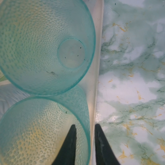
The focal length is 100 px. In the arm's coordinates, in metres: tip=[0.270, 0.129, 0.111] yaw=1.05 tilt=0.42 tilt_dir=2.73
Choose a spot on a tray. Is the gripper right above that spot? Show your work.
Tray: pixel (98, 31)
Where the gripper would land: (86, 97)
Gap right in the picture ≈ 0.021 m
Gap up in the picture ≈ 0.114 m
Picture right, in the arm's axes = (cos(yaw), sin(yaw)) = (cos(1.05), sin(1.05)) = (0.498, 0.867)
Picture up, in the arm's axes = (-sin(yaw), cos(yaw)) = (-0.867, 0.498)
Move = gap right * picture right + gap up * picture up = 0.021 * (0.498, 0.867) + 0.114 * (-0.867, 0.498) = (-0.088, 0.075) m
Goal = tip + move = (0.270, 0.129) + (-0.088, 0.075) = (0.182, 0.204) m
Length of the move = sqrt((-0.088)^2 + 0.075^2) = 0.116 m
Lined up (within 0.02 m)? 0.116 >= 0.02, so no
